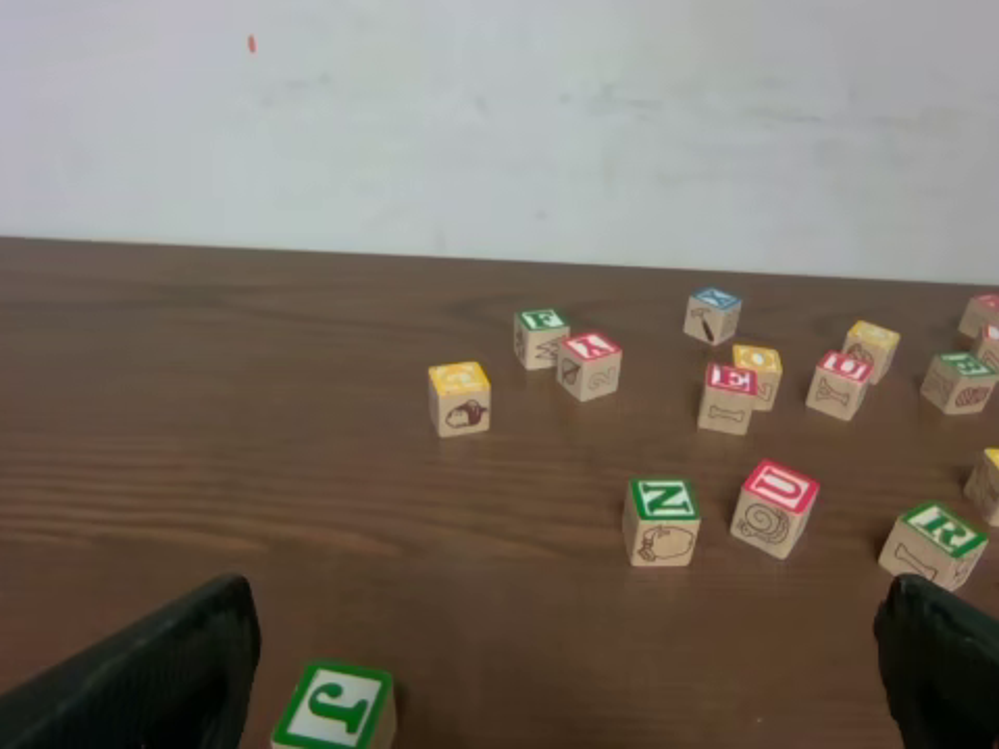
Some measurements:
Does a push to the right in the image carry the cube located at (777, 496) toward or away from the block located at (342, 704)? away from
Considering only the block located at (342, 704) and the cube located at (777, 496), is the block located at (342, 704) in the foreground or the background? the foreground
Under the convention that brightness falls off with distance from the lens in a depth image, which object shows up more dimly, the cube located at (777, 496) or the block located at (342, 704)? the cube
